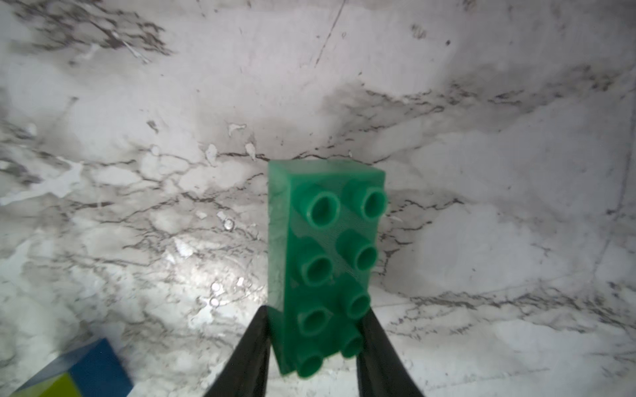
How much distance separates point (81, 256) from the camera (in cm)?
11.5

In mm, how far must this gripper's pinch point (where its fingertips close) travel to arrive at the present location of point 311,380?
54

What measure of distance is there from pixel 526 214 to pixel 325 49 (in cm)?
12.3

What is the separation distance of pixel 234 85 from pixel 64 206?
0.340 feet

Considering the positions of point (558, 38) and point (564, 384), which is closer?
point (558, 38)

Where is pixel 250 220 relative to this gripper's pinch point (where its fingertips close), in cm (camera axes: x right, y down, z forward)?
(-3.0, -3.7, 1.7)

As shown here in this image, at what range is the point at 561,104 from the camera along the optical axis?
0.103 meters

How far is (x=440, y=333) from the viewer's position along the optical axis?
4.68 inches

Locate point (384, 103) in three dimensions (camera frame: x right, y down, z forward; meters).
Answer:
(0.035, -0.039, 0.104)

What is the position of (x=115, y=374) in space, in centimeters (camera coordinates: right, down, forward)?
(-10.3, 9.0, 11.8)

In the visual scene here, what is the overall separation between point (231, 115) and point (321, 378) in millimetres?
136

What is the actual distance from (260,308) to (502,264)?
0.121 metres

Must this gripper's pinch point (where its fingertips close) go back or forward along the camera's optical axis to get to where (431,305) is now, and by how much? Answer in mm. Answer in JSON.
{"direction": "forward", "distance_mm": 22}

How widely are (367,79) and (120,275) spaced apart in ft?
0.507

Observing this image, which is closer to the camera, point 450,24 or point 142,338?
point 450,24

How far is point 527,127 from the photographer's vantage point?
105 millimetres

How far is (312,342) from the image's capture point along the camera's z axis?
6.7 centimetres

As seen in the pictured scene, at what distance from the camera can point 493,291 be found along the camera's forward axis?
0.116m

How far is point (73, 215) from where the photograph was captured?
0.369ft

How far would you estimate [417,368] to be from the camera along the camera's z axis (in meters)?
0.122

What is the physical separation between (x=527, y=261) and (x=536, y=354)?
0.050 m

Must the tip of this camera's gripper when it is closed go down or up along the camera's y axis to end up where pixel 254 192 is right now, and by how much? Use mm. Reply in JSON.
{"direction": "up", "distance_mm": 51}

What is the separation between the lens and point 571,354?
0.393ft

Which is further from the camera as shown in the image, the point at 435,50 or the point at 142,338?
the point at 142,338

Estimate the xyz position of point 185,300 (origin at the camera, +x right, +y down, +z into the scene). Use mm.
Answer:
(-66, 54, 118)
